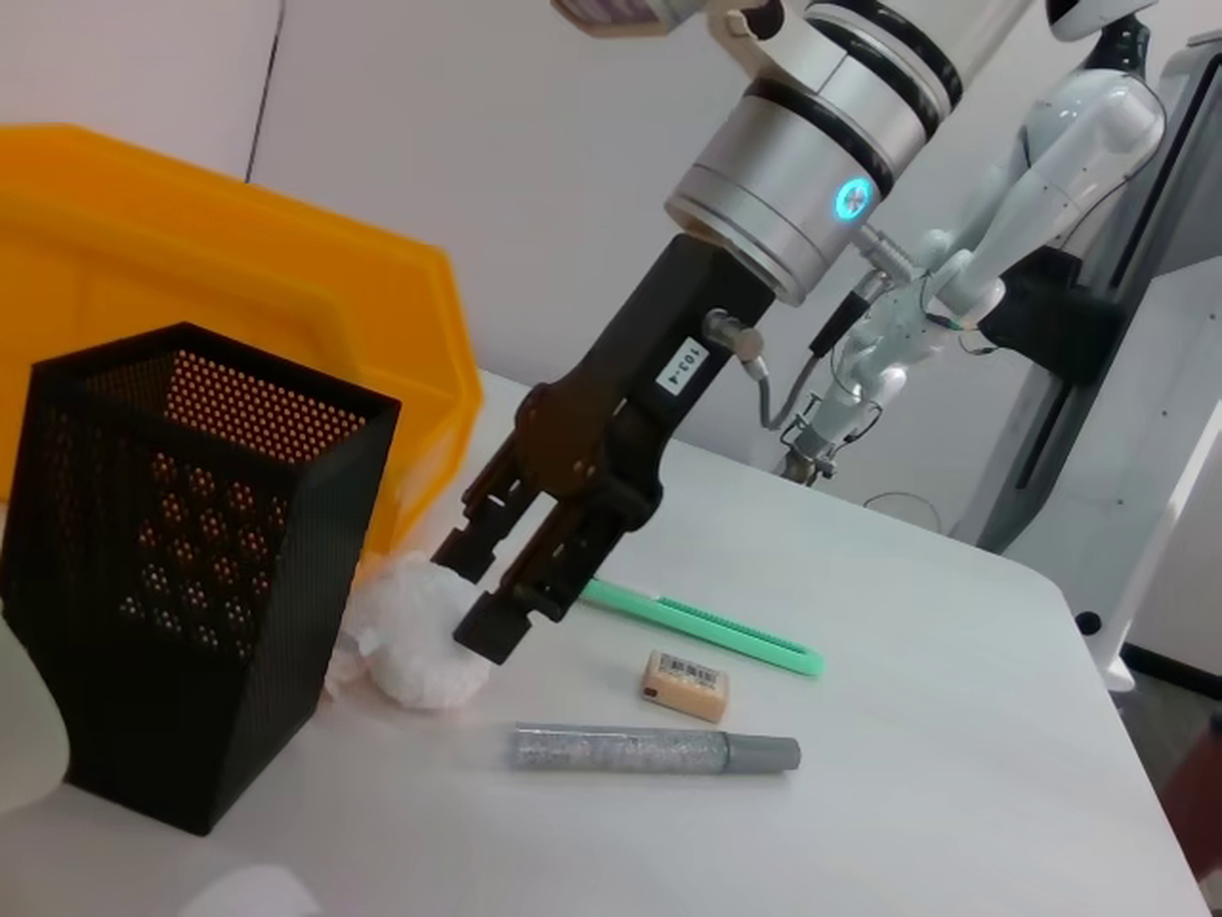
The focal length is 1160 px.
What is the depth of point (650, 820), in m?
0.375
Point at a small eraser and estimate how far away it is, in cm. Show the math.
Pixel: (694, 688)
Edges: (644, 672), (726, 700)
Apparent size = √((726 - 644)² + (700 - 672)²) = 87 px
True size ≈ 3.2 cm
Depth = focal length × true size / apparent size = 1160 × 3.2 / 87 = 42.7 cm
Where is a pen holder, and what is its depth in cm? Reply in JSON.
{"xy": [197, 482], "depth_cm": 28.2}
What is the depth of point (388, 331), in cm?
51.5
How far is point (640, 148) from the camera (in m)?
0.771
